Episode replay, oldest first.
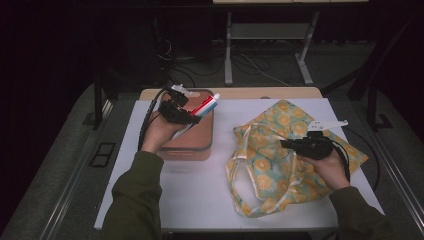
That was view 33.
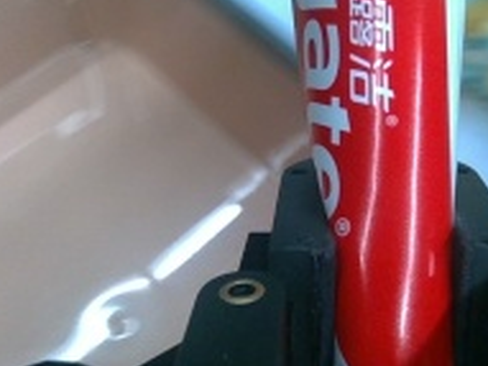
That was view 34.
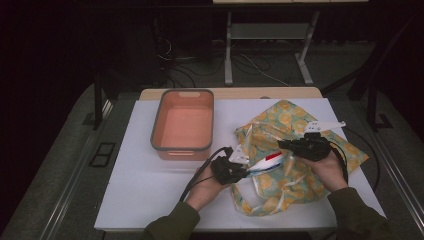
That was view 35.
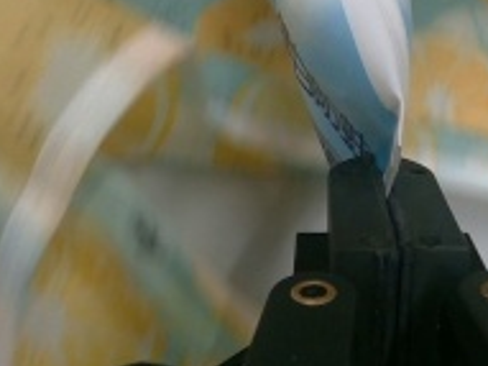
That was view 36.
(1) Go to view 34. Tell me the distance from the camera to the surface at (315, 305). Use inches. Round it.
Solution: Roughly 3 inches
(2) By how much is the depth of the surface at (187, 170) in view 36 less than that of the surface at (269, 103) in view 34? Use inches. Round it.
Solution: 2 inches
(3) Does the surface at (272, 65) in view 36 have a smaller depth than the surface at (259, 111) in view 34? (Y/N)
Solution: Y
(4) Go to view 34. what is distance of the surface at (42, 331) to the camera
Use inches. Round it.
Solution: Roughly 9 inches
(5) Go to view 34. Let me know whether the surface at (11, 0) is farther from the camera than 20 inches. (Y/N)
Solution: N
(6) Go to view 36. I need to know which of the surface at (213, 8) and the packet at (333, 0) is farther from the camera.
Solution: The surface at (213, 8)
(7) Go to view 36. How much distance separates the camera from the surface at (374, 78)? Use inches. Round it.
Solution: Roughly 4 inches
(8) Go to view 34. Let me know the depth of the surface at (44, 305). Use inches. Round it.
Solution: Roughly 10 inches
